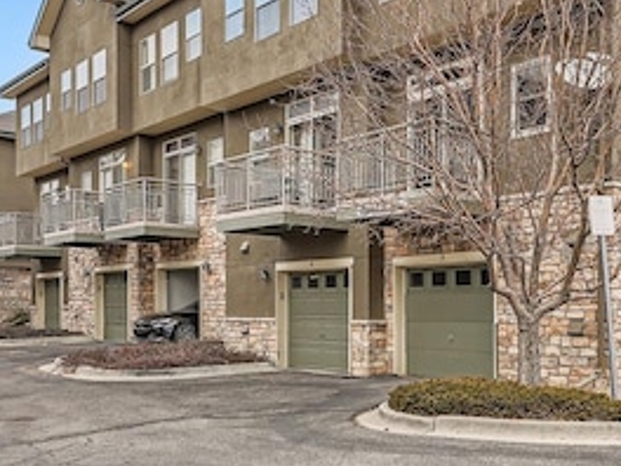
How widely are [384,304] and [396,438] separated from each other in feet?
22.6

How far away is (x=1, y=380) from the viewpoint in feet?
52.6

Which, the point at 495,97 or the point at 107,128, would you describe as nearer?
the point at 495,97

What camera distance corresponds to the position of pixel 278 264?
17.9 meters

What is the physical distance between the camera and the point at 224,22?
19.4 metres

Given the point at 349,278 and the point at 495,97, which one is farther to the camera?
the point at 349,278

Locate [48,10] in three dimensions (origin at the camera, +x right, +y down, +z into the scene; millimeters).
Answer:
(-8917, -7601, 28556)

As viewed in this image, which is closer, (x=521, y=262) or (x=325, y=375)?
(x=521, y=262)

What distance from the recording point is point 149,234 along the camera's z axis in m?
21.6

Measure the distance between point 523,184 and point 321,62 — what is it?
5.70 metres

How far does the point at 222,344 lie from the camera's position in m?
19.3

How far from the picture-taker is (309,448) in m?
8.14

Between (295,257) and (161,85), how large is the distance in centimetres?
812

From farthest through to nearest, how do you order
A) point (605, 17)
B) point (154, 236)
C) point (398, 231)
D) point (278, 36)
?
point (154, 236) → point (278, 36) → point (398, 231) → point (605, 17)

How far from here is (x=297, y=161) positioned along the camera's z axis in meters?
16.3

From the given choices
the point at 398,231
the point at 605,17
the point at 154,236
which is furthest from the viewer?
the point at 154,236

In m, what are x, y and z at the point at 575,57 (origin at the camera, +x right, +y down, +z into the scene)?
(3.43, -2.25, 9.37)

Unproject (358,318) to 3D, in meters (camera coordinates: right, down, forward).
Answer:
(1.06, 1.85, 15.54)

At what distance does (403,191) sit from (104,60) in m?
15.6

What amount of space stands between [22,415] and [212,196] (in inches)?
422

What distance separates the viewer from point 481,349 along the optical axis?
13359mm

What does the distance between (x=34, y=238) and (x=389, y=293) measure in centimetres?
1930

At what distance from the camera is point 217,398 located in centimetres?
1258
